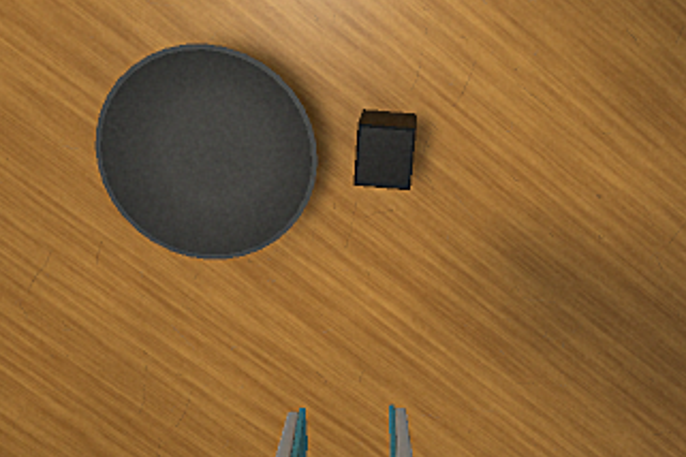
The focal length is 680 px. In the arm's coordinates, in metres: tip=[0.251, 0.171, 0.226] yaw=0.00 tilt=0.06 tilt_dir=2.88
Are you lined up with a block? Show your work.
Block: at (385, 150)
Spot straight below the gripper: (385, 173)
Error right in the image ≈ 0.000 m
Error up in the image ≈ 0.013 m
Image right, in the arm's axes = (cos(yaw), sin(yaw)) = (cos(0.00), sin(0.00)) = (1.000, 0.000)
Image up, in the arm's axes = (-sin(yaw), cos(yaw)) = (0.000, 1.000)
Move = error right × image right + error up × image up = 0.000 × (1.000, 0.000) + 0.013 × (0.000, 1.000) = (0.000, 0.013) m
Goal = tip + move = (0.251, 0.171) + (0.000, 0.013) = (0.251, 0.184) m
Distance to move = √(0.000² + 0.013²) = 0.013 m
Lined up (within 0.02 m)? 0.013 < 0.02, so yes
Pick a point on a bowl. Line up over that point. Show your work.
Bowl: at (206, 152)
Spot straight below the gripper: (385, 173)
Error right in the image ≈ -0.107 m
Error up in the image ≈ 0.004 m
Image right, in the arm's axes = (cos(yaw), sin(yaw)) = (cos(0.00), sin(0.00)) = (1.000, 0.000)
Image up, in the arm's axes = (-sin(yaw), cos(yaw)) = (0.000, 1.000)
Move = error right × image right + error up × image up = -0.107 × (1.000, 0.000) + 0.004 × (0.000, 1.000) = (-0.107, 0.004) m
Goal = tip + move = (0.251, 0.171) + (-0.107, 0.004) = (0.144, 0.175) m
Distance to move = √((-0.107)² + 0.004²) = 0.107 m
Already lined up (within 0.02 m)? 0.107 ≥ 0.02, so no
